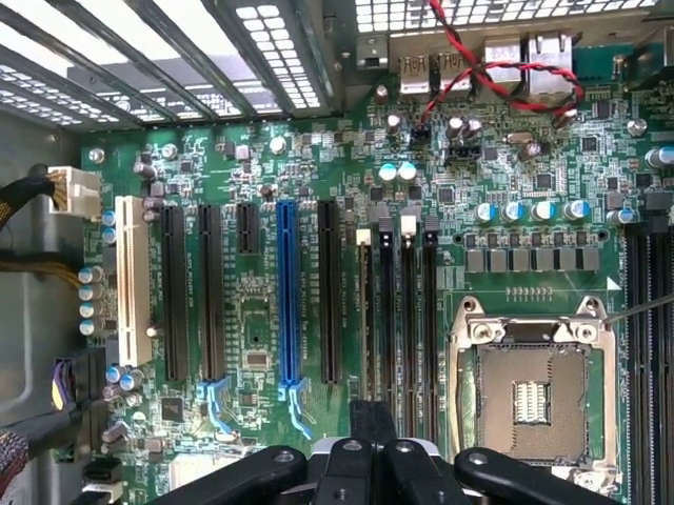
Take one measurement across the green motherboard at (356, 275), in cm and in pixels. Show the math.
True size ≈ 23.7 cm
Endpoints: (150, 276), (625, 275)
Size in the image = √((625 − 150)² + (276 − 275)²) = 475 px
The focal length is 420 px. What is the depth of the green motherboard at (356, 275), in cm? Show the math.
Distance from the camera = focal length × true size / size in the image = 420 × 23.7 / 475 = 21.0 cm
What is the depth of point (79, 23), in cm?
12.2
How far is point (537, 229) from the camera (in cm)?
19.8
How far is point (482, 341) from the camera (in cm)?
19.6
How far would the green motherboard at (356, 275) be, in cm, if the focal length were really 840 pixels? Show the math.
Distance from the camera = focal length × true size / size in the image = 840 × 23.7 / 475 = 41.9 cm
